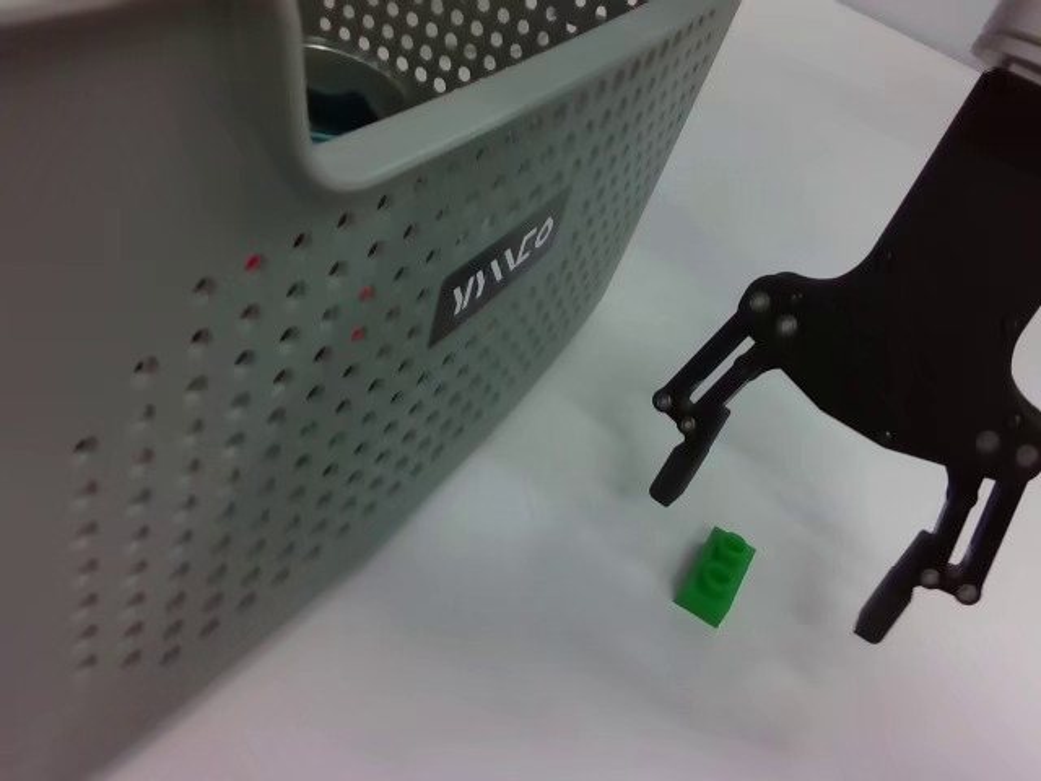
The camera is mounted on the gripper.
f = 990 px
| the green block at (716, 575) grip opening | 0.015 m. |
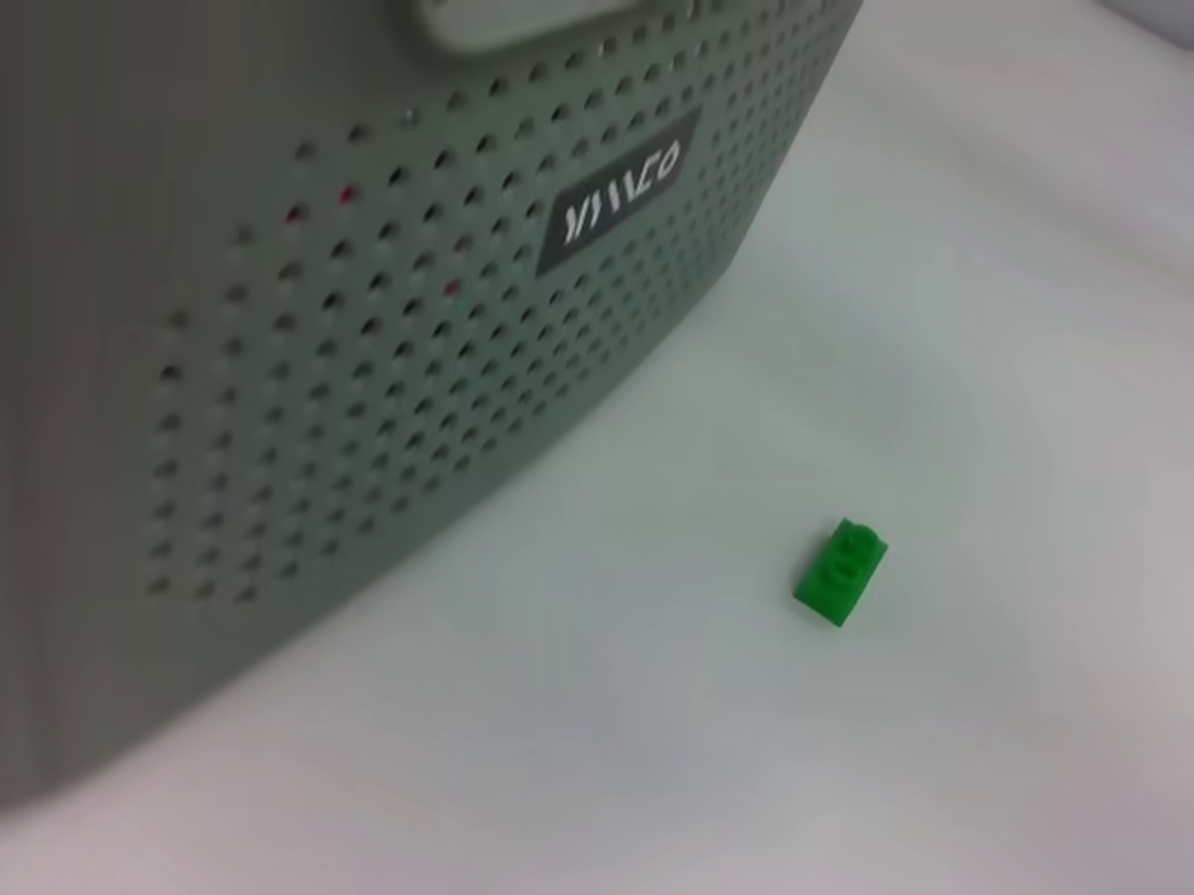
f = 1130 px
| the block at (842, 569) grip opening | 0.016 m. |
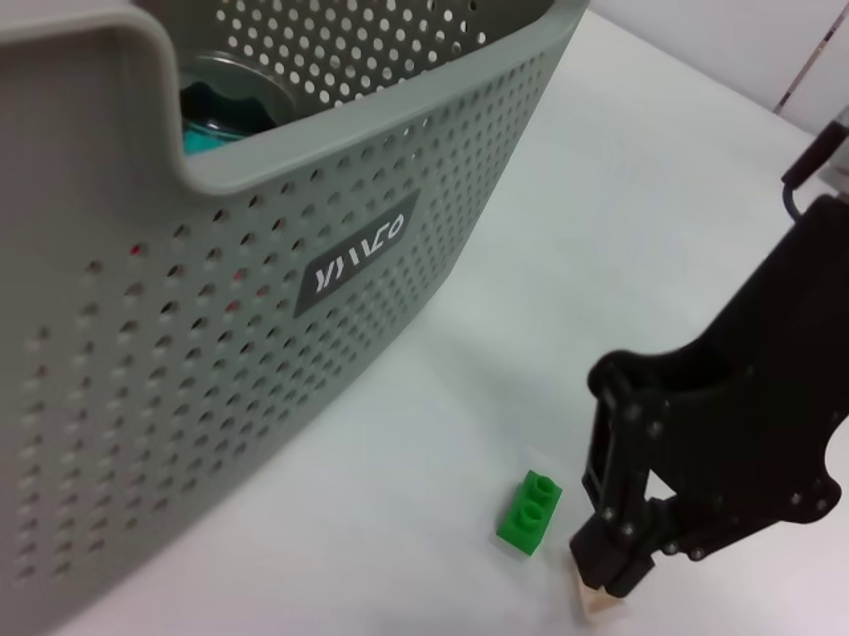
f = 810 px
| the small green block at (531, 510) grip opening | 0.016 m. |
